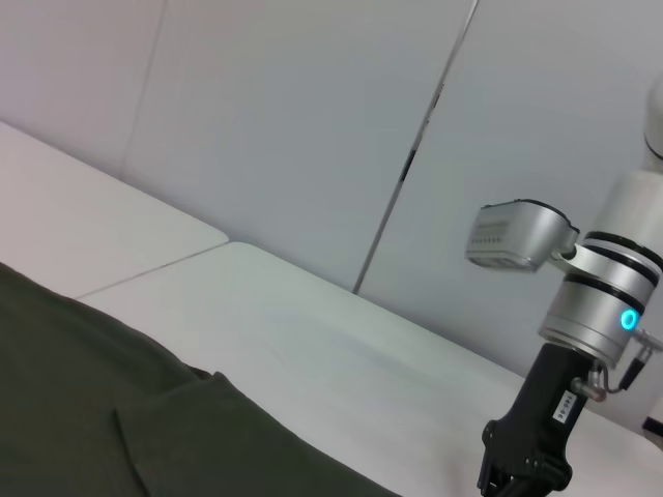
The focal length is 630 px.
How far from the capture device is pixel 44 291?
21.67 inches

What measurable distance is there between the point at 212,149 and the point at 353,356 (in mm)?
359

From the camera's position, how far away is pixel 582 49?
2.249 feet

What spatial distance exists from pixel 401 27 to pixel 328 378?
1.360 ft

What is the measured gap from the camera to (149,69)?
2.769ft

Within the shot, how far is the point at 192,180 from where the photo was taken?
2.824ft

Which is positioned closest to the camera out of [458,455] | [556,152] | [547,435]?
[547,435]

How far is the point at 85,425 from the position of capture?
0.414 m

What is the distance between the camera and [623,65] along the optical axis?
26.70 inches

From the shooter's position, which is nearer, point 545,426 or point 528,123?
point 545,426

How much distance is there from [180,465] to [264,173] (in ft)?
1.584

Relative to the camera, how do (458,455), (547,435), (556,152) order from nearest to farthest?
(547,435), (458,455), (556,152)

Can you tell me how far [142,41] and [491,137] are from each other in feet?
1.534

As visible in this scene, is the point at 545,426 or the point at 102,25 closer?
the point at 545,426

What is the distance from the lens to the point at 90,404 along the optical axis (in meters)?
0.433

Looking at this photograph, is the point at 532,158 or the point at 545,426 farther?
the point at 532,158

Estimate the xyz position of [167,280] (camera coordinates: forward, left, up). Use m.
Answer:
(0.659, 0.163, -0.029)

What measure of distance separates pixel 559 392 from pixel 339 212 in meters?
0.439

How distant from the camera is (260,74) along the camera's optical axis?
79.8 cm

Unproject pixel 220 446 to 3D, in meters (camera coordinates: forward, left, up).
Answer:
(0.435, 0.071, -0.134)

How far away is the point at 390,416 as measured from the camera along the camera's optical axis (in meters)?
0.566

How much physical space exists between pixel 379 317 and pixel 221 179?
0.283 meters

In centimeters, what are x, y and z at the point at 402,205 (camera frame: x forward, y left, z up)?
(78.1, -9.7, 5.8)
